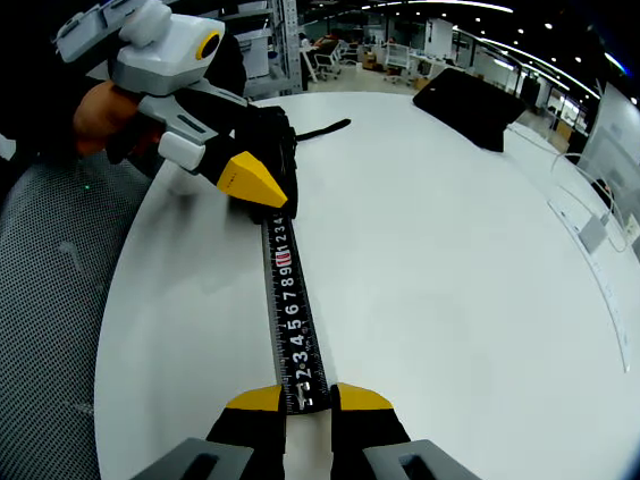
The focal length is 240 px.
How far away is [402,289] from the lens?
0.157m

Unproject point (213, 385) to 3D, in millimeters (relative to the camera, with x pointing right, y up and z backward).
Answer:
(-64, -87, -116)

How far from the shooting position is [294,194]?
197mm

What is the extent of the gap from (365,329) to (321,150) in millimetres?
213

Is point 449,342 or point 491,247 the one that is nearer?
point 449,342

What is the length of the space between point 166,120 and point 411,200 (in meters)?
0.214

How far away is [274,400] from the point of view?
0.079 m

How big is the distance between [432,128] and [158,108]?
0.373 meters

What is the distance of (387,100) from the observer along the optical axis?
437 millimetres

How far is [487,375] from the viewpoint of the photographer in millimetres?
113

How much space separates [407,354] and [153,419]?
0.173 metres

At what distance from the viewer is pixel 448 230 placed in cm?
19.1

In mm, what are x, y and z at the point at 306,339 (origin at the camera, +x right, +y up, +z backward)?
(-7, -52, -117)

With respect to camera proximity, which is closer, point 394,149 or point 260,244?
point 260,244

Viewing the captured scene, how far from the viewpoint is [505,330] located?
0.131 meters

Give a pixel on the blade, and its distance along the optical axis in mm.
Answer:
(288, 308), 134 mm

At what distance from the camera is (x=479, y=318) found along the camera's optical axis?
13.9cm

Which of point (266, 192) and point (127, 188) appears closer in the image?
point (266, 192)
